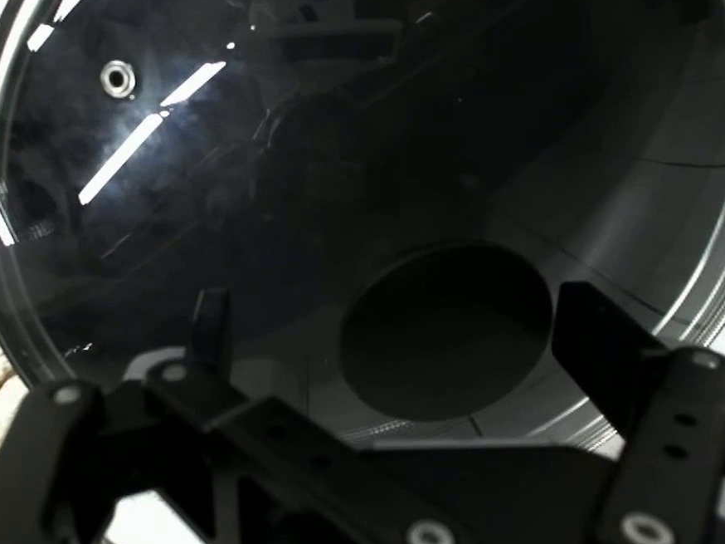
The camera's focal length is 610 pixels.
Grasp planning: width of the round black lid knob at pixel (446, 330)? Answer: 5.7 cm
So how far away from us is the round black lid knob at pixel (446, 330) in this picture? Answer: 15.8 cm
